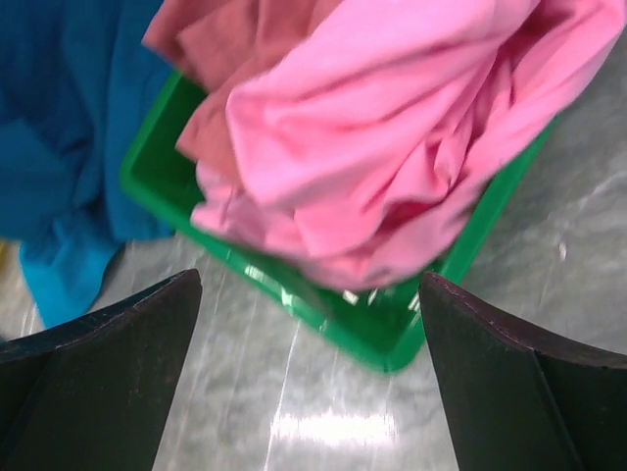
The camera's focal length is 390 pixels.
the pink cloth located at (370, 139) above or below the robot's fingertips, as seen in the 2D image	above
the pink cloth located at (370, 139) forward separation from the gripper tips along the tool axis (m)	0.091
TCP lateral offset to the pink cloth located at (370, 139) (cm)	3.1 right
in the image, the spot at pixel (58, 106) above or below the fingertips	above
